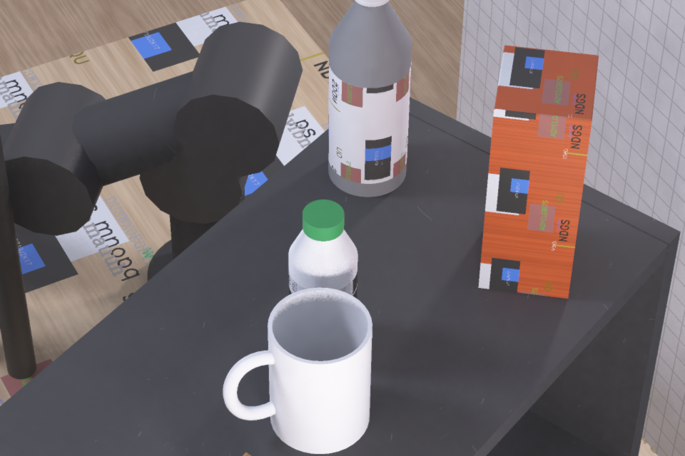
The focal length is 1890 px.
[request] Looking at this photo, what's the depth of the box at (536, 169)?
[reply] 1.40 m.
[request] The surface at (275, 129) vs the mug at (312, 389), which is nearer the lens?
[reply] The mug at (312, 389).
[request] Which one is less deep in the scene, the surface at (565, 170) or the surface at (313, 16)?
[reply] The surface at (565, 170).
[request] Pick the farther one: the surface at (319, 332) or the surface at (589, 172).
[reply] The surface at (589, 172).
